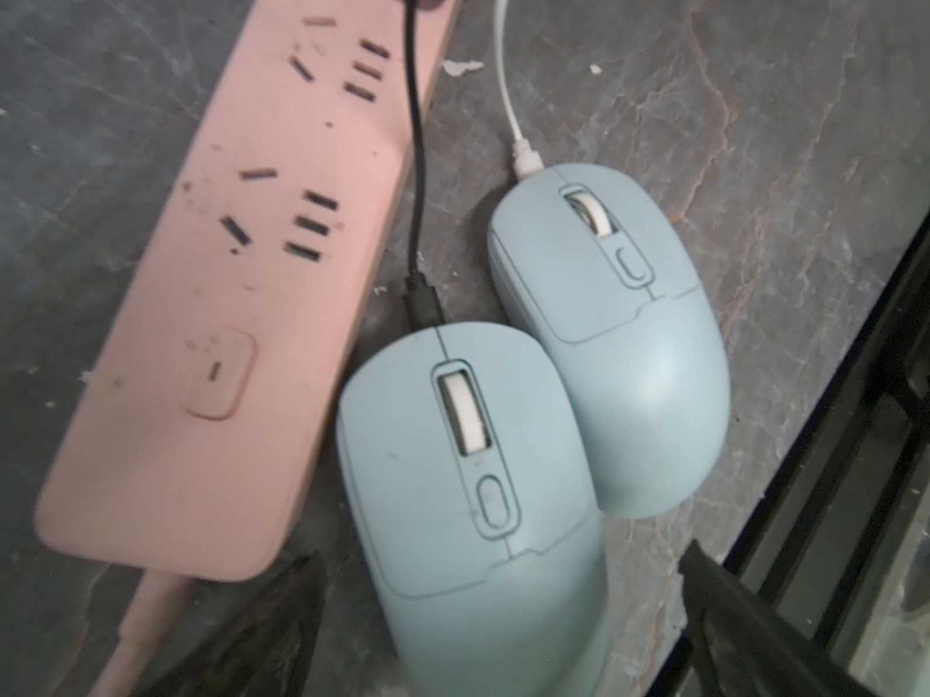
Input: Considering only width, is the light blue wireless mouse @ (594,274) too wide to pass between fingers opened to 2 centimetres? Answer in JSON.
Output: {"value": true}
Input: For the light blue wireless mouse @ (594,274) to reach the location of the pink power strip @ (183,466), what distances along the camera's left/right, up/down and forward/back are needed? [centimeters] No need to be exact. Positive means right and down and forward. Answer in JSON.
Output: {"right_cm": -9, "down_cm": 4, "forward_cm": -3}
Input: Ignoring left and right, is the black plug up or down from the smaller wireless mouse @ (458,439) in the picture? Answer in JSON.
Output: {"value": "up"}
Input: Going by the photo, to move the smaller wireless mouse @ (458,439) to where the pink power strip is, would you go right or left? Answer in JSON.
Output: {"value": "left"}
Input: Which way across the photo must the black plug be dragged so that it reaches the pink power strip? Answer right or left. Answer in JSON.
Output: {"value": "left"}
